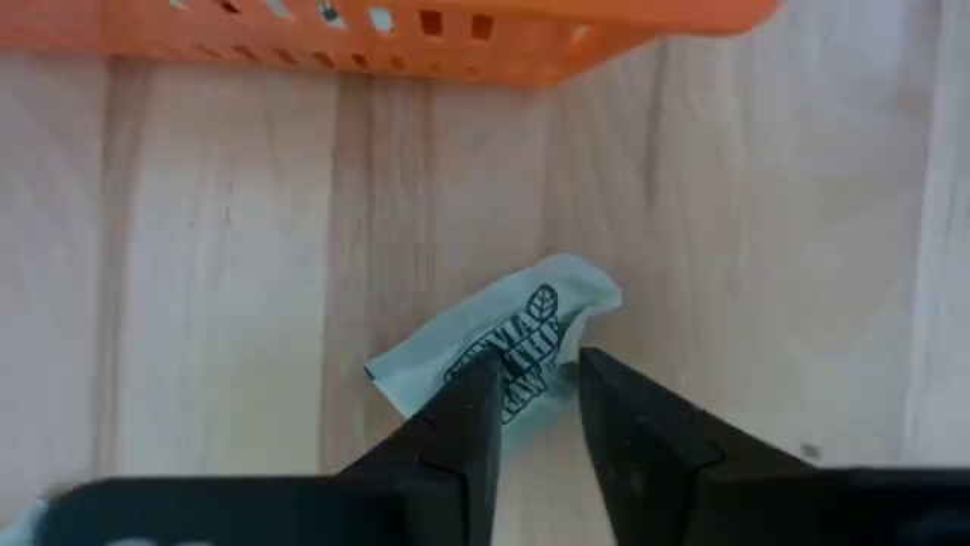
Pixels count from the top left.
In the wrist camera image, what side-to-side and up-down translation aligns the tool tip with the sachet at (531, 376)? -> 0.0 inches to the left / 0.1 inches down
